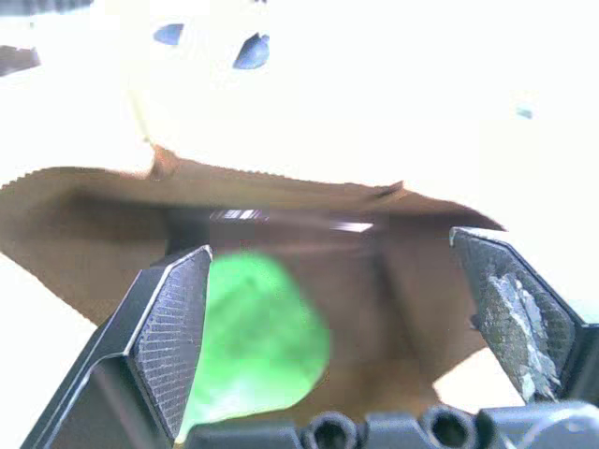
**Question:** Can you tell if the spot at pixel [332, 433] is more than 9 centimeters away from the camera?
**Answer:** No.

